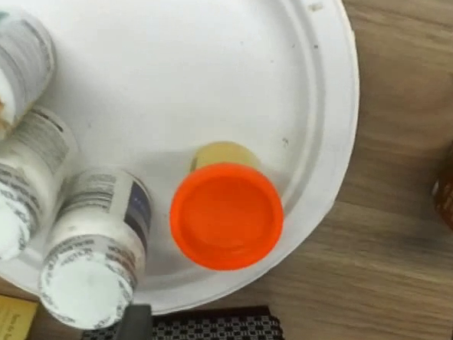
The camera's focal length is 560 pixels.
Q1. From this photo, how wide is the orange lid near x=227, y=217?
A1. 5.1 centimeters

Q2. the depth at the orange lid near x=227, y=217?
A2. 24.9 centimeters

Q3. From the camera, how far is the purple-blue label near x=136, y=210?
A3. 27.0 centimeters

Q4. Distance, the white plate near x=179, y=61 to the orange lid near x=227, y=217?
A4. 8.0 centimeters

